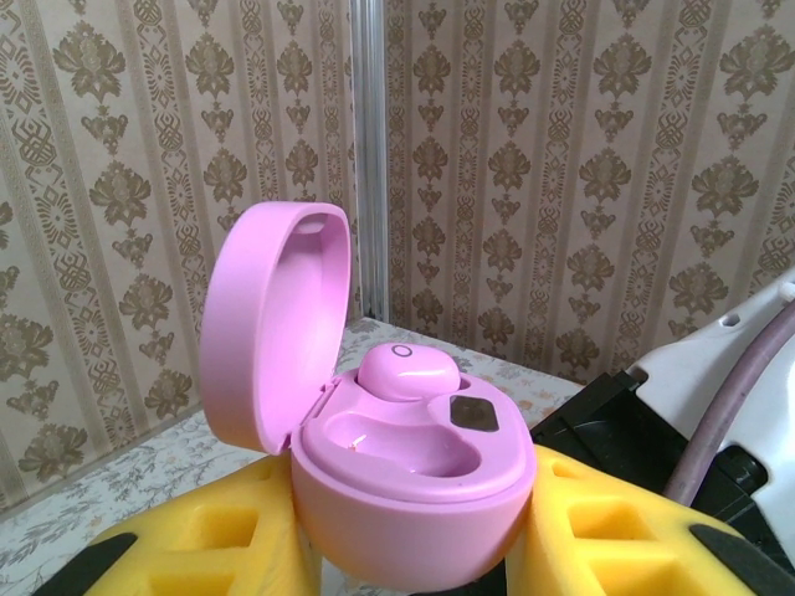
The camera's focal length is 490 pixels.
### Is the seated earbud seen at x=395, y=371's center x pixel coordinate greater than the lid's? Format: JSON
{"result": "yes"}

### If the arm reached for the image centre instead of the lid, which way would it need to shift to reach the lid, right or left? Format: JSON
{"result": "left"}

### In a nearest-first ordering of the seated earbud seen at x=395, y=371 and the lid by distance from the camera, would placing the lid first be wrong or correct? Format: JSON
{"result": "correct"}

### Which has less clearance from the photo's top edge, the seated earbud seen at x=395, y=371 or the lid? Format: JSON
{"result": "the lid"}

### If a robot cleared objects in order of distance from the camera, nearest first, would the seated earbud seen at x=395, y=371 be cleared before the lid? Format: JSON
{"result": "no"}

